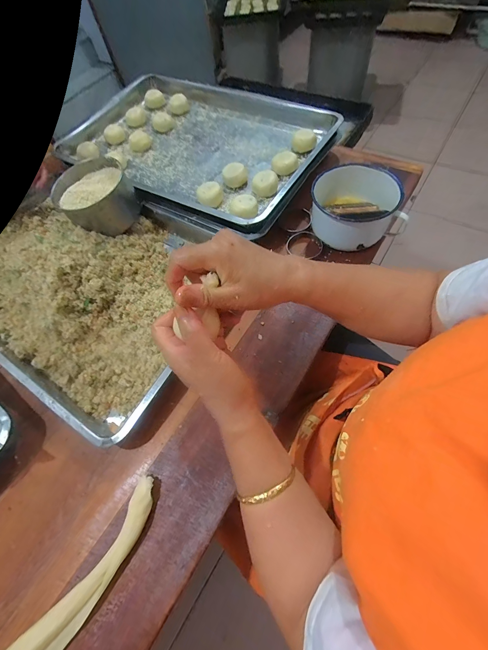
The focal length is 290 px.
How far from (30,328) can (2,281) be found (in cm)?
15.3

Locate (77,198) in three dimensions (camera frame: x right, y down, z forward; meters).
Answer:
(-0.315, -0.238, 0.545)

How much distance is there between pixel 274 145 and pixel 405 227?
1.09 m

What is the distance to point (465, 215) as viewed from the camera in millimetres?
1503

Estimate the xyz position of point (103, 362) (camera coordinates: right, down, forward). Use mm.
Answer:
(-227, 61, 466)

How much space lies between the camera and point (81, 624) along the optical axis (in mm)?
331

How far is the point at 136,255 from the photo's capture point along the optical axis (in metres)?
0.55

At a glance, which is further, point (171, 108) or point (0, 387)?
point (171, 108)

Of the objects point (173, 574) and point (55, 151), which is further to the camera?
point (55, 151)

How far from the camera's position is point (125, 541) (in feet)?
1.17

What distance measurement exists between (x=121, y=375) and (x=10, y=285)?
0.30m

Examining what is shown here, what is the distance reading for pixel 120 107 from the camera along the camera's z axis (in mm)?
772

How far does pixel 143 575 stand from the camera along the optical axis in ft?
1.15

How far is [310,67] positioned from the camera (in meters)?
2.16

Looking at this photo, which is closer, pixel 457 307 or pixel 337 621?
pixel 337 621

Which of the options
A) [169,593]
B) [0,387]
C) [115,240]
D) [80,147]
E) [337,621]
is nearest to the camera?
[337,621]

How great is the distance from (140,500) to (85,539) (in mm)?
90

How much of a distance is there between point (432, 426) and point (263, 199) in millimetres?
531

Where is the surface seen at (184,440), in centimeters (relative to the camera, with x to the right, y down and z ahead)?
(-8.7, 16.8, 42.0)

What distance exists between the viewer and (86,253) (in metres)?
0.50

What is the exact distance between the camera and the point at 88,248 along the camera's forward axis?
50.9 centimetres

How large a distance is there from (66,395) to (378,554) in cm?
45.9

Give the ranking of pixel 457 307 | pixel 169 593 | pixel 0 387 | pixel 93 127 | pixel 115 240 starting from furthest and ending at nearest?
pixel 93 127 → pixel 115 240 → pixel 0 387 → pixel 169 593 → pixel 457 307
